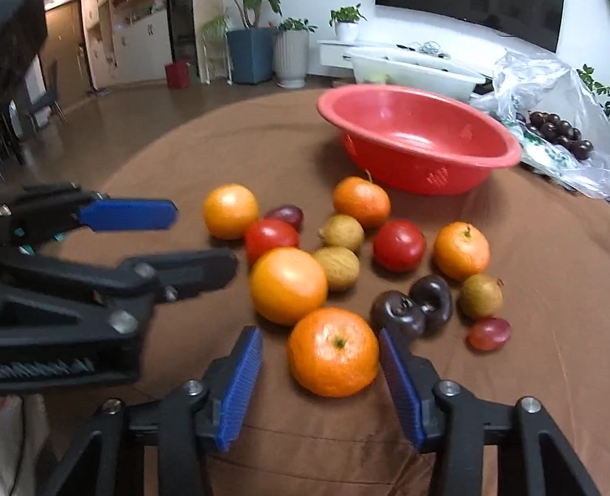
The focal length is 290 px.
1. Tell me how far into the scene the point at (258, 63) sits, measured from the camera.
2.14 metres
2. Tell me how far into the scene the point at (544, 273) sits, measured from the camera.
0.17 metres
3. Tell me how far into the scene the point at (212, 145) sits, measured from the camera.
0.31 metres
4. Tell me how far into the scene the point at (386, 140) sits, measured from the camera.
0.18 metres
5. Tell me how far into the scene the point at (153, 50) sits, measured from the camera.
2.61 metres
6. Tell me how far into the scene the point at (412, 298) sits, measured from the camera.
0.13 metres
